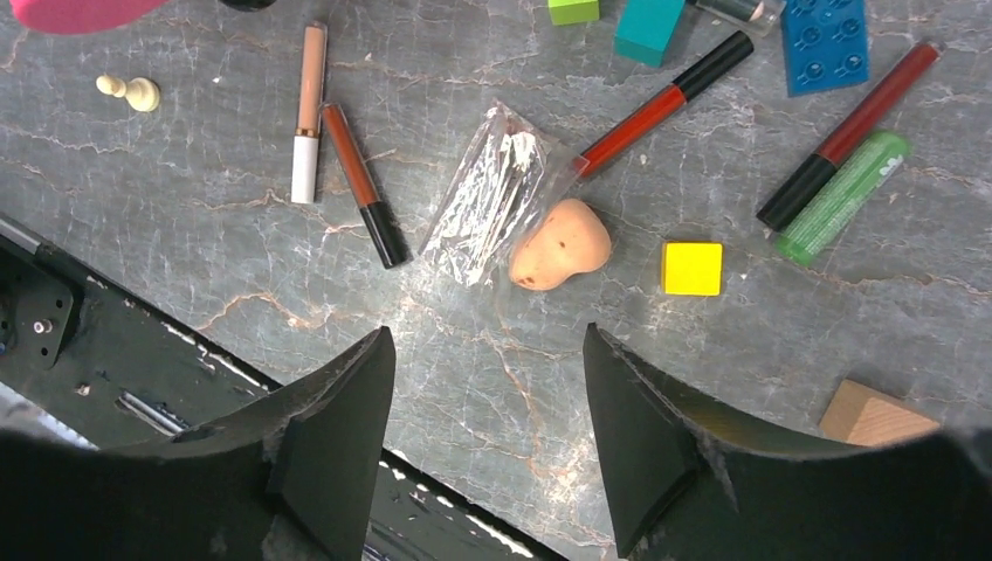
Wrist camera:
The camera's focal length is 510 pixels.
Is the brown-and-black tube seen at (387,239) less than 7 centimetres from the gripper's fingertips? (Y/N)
N
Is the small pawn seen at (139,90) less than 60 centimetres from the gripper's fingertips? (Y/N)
Y
